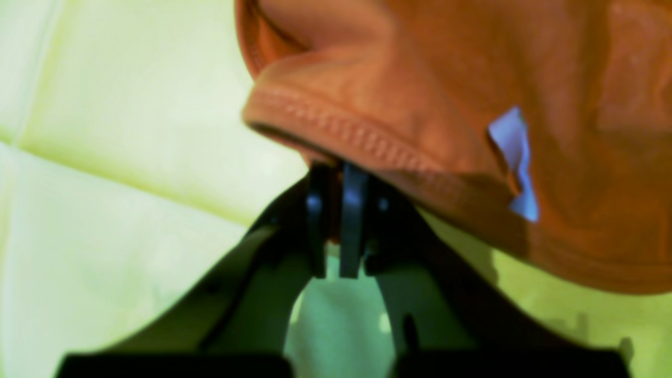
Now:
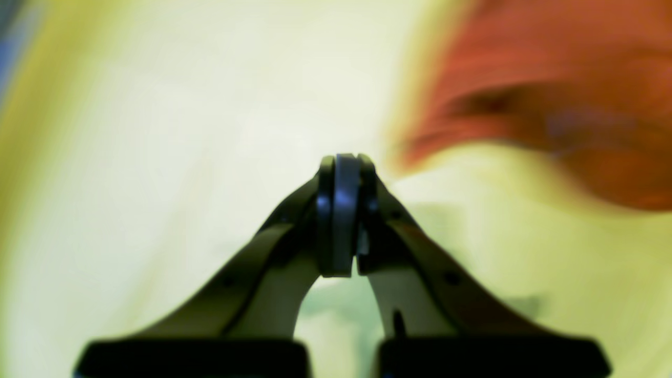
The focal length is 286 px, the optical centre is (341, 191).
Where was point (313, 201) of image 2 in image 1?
on the gripper
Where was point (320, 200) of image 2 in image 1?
on the gripper
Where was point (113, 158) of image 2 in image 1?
out of view
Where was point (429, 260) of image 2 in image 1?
on the gripper
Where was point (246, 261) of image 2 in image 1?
on the gripper
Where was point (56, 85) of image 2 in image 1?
out of view
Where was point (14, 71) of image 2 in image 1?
out of view
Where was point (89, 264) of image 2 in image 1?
out of view
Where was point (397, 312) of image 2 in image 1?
on the gripper
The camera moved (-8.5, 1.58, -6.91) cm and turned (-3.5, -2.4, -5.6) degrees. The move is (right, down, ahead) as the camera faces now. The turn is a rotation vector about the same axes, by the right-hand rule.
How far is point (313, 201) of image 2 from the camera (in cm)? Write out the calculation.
Match in image 1: it moves with the camera, so can't triangulate
Depth ≈ 9.9 cm
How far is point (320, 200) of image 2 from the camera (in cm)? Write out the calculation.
Match in image 1: it moves with the camera, so can't triangulate
Depth ≈ 9.7 cm
